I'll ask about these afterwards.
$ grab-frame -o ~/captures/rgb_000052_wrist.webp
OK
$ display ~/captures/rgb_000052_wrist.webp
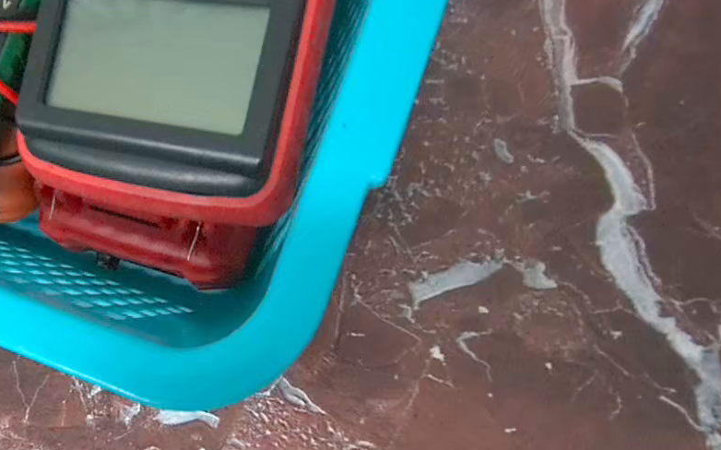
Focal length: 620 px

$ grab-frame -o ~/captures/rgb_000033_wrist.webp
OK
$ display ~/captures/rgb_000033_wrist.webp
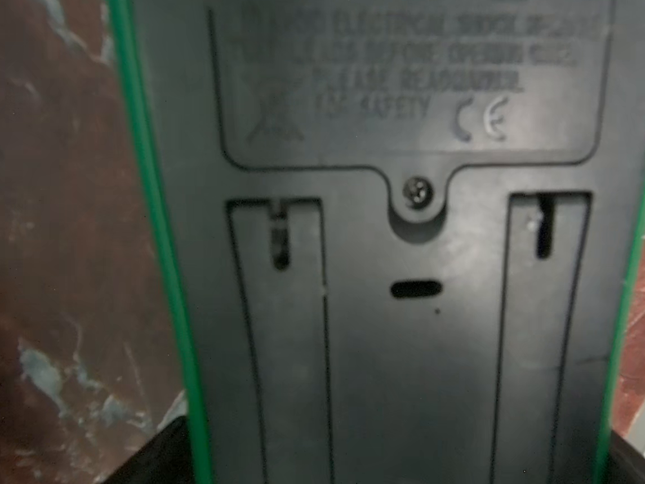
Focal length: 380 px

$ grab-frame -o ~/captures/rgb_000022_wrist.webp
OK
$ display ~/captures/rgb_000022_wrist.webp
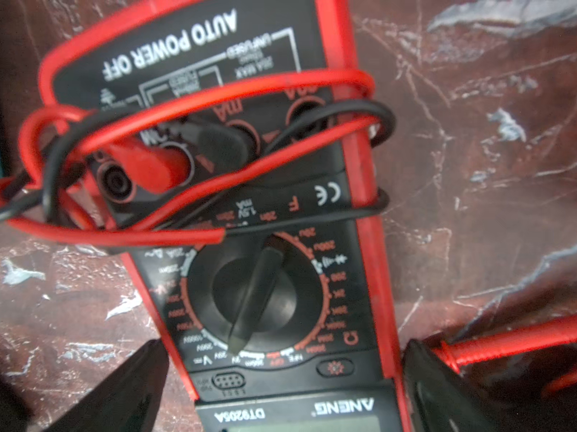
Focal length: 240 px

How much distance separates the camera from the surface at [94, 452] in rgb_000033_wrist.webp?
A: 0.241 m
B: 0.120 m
B

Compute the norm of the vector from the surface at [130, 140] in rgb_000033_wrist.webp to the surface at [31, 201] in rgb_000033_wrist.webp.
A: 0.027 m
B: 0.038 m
A

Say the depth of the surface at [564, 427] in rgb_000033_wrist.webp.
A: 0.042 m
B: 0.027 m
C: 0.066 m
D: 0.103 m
C

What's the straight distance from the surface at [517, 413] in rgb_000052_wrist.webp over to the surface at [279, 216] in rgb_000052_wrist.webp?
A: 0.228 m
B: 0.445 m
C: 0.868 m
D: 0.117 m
D

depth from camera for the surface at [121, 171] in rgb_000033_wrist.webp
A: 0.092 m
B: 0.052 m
A

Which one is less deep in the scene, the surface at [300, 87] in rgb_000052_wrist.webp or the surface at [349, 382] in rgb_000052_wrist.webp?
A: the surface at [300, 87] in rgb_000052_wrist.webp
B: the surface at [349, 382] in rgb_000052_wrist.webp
A

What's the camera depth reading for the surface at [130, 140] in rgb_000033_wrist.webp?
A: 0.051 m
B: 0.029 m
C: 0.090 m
C

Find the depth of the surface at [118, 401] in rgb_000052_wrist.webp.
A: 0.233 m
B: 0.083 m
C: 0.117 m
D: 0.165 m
A

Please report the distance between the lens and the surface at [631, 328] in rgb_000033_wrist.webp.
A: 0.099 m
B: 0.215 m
A

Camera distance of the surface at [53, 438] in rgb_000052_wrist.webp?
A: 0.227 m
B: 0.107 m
A

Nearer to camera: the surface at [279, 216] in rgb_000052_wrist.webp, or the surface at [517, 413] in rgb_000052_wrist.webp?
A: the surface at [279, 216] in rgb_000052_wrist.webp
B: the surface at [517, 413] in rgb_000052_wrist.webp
A

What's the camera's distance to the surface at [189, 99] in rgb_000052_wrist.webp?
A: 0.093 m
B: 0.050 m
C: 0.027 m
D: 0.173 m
D

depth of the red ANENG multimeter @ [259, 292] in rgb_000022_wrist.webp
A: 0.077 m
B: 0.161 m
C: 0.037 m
A

